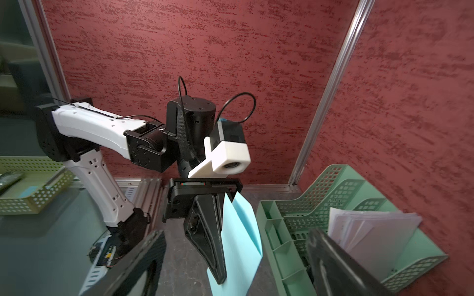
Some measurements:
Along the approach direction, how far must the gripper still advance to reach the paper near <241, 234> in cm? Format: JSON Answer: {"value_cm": 2.9}
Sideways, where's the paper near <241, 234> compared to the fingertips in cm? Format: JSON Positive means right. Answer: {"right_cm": 0.5}
